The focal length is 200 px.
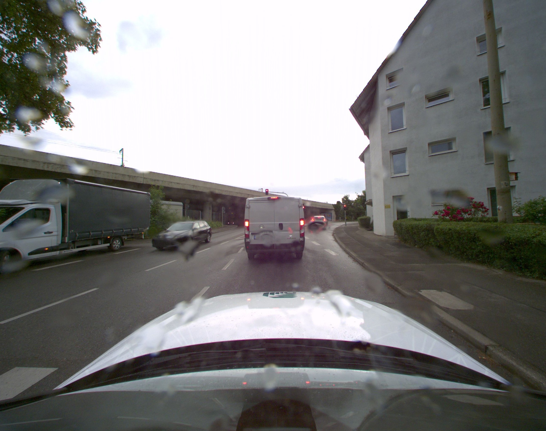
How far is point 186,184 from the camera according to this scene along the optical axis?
102 feet

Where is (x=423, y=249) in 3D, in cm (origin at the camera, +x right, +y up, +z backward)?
(550, -131, -764)

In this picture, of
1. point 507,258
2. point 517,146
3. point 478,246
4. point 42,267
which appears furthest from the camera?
point 517,146

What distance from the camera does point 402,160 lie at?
1232 cm

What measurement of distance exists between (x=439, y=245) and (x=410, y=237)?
6.46 feet

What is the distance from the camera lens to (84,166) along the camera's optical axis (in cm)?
2223

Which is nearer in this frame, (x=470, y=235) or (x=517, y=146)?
(x=470, y=235)

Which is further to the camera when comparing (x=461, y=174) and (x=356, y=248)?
(x=461, y=174)

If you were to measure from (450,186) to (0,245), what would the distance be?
18140 millimetres

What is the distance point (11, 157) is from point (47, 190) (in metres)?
19.3

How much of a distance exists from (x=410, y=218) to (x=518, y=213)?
4.22 metres

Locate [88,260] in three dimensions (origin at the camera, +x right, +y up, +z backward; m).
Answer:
(-7.51, -1.82, -8.15)

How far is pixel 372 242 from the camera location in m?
10.1

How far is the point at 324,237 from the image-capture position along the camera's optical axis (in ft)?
46.5

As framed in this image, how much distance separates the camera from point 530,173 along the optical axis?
29.7ft

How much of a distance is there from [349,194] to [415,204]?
71.1 metres

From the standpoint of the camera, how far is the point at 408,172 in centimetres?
1187

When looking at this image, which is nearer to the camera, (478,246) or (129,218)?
(478,246)

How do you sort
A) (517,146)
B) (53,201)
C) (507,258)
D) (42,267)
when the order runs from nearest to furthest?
(507,258) < (42,267) < (53,201) < (517,146)

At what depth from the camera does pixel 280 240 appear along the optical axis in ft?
22.6

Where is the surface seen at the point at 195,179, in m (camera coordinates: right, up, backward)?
(-12.80, 5.48, -32.25)

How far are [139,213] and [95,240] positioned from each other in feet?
8.81

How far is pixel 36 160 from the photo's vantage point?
19.6m
